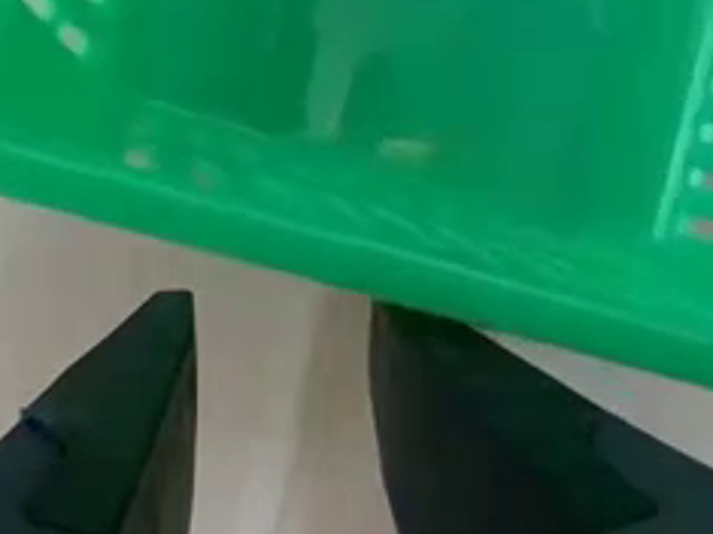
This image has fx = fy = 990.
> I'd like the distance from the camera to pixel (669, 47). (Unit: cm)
Roughly 16.3 centimeters
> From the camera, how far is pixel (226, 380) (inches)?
Roughly 6.0 inches
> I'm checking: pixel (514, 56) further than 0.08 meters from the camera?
Yes
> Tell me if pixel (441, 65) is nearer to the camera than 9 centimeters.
No
